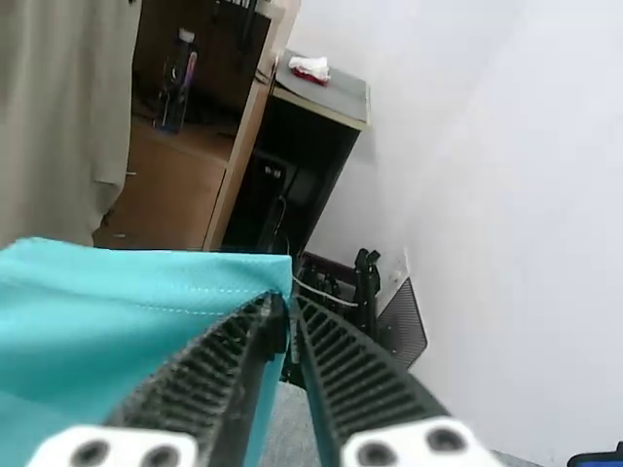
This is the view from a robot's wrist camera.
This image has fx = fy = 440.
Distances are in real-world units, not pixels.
Q1. The point at (129, 406) from the point at (596, 333), distance?
A1. roughly 745 millimetres

Q2. Find the distance between the point at (256, 332) and the camera.
A2. roughly 114 millimetres

Q3. Distance from the point at (505, 149) to the point at (256, 332)?
A3. roughly 1069 millimetres

